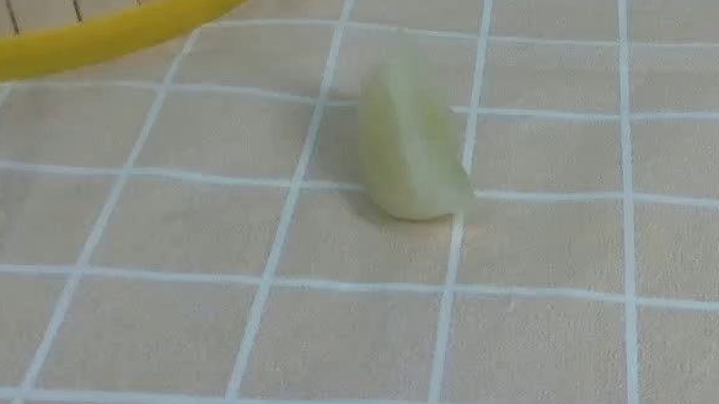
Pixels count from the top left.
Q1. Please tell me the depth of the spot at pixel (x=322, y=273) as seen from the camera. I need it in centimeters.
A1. Estimated at 31.1 centimeters.

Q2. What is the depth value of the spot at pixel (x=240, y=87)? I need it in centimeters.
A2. About 37.9 centimeters from the camera.

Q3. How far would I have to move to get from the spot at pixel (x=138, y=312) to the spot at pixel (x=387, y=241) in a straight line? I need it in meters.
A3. 0.069 meters or so.

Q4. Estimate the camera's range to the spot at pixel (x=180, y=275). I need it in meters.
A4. 0.315 meters from the camera.

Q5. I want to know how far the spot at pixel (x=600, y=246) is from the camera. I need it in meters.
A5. I'd say 0.310 meters.

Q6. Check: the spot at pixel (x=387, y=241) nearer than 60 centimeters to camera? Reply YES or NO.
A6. YES

